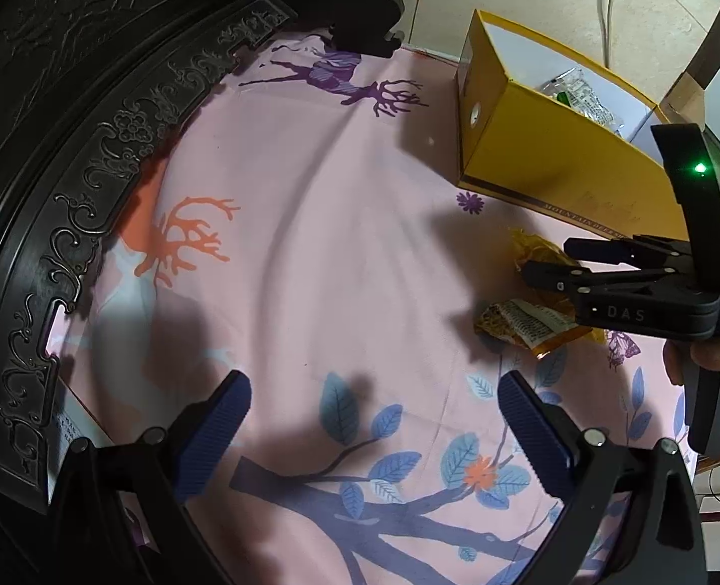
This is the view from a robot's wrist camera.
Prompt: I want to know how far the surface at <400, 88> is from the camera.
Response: 32.1 cm

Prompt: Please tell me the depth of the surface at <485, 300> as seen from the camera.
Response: 22.7 cm

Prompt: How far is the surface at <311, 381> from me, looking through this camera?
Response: 19.8 cm

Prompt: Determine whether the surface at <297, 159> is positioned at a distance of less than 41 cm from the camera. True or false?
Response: true

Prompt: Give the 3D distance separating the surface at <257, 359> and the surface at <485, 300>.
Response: 17.4 cm

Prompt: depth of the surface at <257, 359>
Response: 19.8 cm

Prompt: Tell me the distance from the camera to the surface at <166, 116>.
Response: 19.3 cm

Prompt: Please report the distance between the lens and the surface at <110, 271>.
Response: 20.1 cm

